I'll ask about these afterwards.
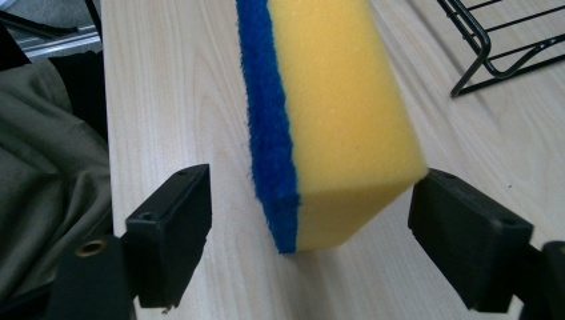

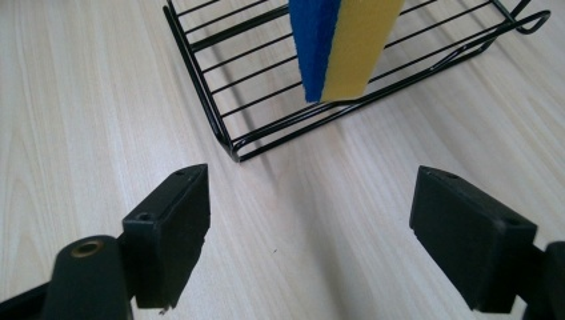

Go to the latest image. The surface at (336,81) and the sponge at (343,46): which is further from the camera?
the surface at (336,81)

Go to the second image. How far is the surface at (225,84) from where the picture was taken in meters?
0.220 metres

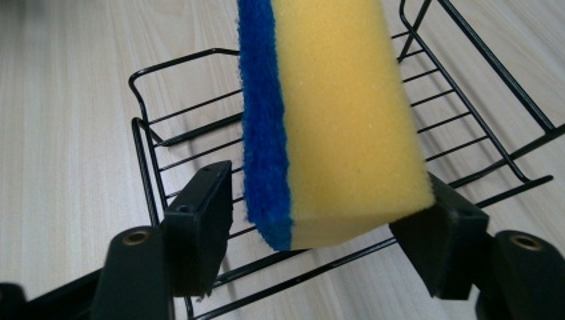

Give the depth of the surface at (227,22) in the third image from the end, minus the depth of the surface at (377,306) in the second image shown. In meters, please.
0.058 metres

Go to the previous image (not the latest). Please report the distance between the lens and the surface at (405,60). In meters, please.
0.216 metres

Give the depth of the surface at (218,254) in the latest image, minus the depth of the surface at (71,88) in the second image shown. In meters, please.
-0.148 metres

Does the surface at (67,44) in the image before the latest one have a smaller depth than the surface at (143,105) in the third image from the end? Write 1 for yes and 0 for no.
0

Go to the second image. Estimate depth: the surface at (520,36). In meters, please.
0.215 metres

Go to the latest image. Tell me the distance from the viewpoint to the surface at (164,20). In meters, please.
0.269 metres

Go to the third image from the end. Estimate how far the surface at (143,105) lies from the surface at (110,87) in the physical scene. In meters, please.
0.032 metres

